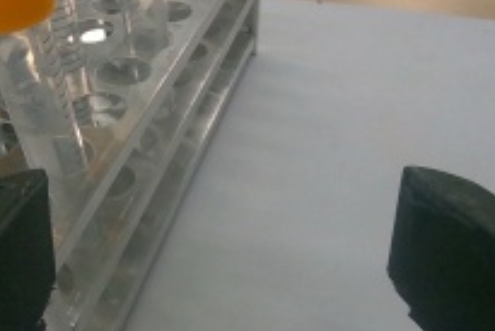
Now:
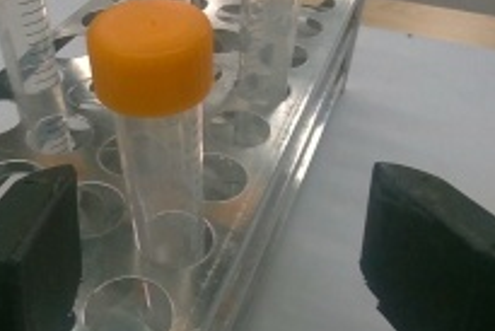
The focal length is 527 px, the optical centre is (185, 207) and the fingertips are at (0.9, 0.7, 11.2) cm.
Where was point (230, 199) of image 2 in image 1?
[110, 124]
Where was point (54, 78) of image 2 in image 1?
out of view
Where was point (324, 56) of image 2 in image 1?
[208, 10]
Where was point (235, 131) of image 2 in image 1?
[120, 73]
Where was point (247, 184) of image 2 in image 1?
[126, 112]
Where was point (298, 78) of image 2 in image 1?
[180, 28]
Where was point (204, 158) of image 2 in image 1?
[88, 93]
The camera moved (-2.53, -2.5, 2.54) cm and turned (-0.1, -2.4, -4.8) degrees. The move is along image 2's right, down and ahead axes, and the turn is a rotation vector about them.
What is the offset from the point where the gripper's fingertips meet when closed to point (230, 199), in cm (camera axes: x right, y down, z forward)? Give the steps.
Match in image 1: (110, 124)
Lens distortion: small
Corrected for the turn = (110, 124) rotated by (0.1, 2.4, 4.8) degrees = (140, 118)
Shift in x = 140 - 230 = -90 px
Pixels from centre = 140 - 185 = -45 px
Depth = (focal length · move right - pixels from centre · move ahead) / shift = (527 · (-2.53) - (-45) · 2.54) / (-90) = (-1333.31 - (-114.3)) / (-90) = -1219.01 / (-90) = 13.5 cm
Right of the camera = (x - centre x) · depth / focal length = (230 - 185) · 13.5 / 527 = 1.2 cm
Down from the camera = (y - centre y) · depth / focal length = (199 - 207) · 13.5 / 527 = -0.2 cm
From the fingertips = (right, down, depth) - fingertips = (1.2, -0.2, 13.5) - (0.9, 0.7, 11.2) = (0.3, -0.9, 2.3) cm
Between the fingers? no
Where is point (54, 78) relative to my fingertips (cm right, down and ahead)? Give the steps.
Match in image 1: out of view, so can't triangulate
Depth by eye ≈ 17.1 cm
Right of the camera = (x - centre x) · depth / focal length = (54 - 185) · 17.1 / 527 = -4.3 cm
Down from the camera = (y - centre y) · depth / focal length = (78 - 207) · 17.1 / 527 = -4.2 cm
From the fingertips = (right, down, depth) - fingertips = (-4.3, -4.2, 17.1) - (0.9, 0.7, 11.2) = (-5.2, -4.9, 5.9) cm
Between the fingers? no
